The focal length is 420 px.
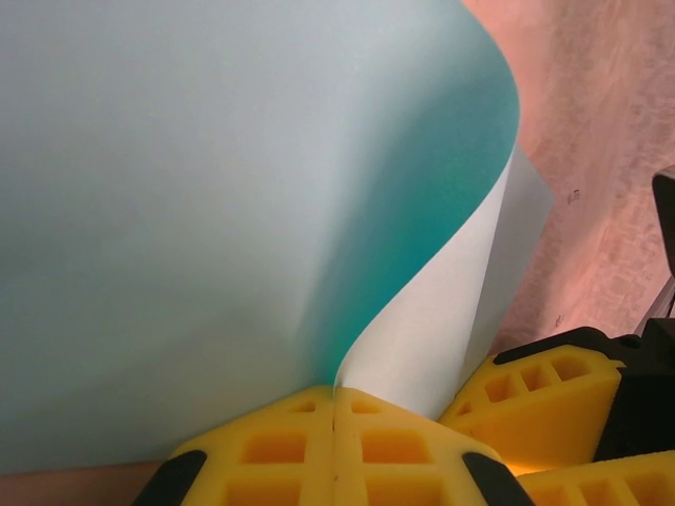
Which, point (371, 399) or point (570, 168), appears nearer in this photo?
point (371, 399)

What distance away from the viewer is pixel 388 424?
2.84 inches

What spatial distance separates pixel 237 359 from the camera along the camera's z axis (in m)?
0.07

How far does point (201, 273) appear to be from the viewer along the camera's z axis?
0.06 meters

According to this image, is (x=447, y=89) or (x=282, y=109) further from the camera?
(x=447, y=89)

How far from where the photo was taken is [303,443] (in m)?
0.07

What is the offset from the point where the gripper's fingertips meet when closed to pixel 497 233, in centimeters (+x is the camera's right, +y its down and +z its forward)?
(5.1, -4.1, 3.6)

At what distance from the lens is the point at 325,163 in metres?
0.07

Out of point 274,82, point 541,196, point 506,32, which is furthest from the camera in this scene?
point 541,196

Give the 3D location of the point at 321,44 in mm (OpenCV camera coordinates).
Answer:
(-2, -33, 65)

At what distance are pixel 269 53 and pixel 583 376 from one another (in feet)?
0.40

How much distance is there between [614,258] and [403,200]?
0.24 meters

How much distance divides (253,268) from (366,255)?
0.03m

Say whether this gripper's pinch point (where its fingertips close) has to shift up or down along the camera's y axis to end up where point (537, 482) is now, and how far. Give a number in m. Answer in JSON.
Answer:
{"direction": "down", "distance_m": 0.021}

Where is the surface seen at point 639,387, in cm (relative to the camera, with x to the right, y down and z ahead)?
(8.8, 3.7, 11.7)

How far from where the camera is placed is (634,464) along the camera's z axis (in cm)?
9.8

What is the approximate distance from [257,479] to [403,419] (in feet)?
0.09

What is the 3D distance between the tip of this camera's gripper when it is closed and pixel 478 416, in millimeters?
56

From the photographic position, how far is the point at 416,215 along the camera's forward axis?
0.09 meters

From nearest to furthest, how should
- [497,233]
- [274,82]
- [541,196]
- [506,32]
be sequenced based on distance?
[274,82]
[506,32]
[497,233]
[541,196]

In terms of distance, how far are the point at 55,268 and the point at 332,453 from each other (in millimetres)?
46

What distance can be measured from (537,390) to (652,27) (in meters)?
0.17

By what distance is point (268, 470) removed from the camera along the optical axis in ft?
0.19

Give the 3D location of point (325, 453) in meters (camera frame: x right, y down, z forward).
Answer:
(-0.001, 0.030, 0.063)

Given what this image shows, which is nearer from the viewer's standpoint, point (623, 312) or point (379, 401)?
point (379, 401)

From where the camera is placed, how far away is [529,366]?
0.434ft

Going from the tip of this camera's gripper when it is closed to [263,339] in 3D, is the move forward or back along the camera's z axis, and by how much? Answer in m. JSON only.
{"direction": "back", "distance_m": 0.020}
